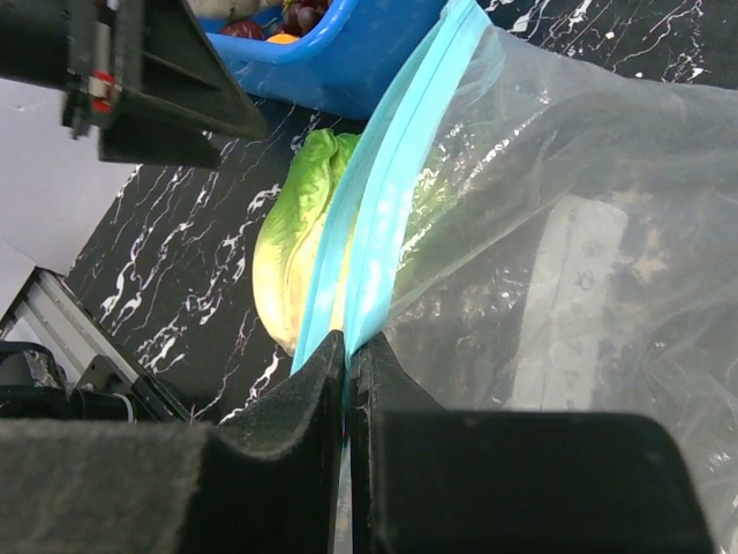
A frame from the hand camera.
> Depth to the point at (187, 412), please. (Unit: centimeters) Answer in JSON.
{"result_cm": 45.6}
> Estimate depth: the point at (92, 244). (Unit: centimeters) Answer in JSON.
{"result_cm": 64.3}
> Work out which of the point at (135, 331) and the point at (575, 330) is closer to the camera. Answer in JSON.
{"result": "point at (575, 330)"}
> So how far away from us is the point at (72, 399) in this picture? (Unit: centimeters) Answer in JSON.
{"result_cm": 40.0}
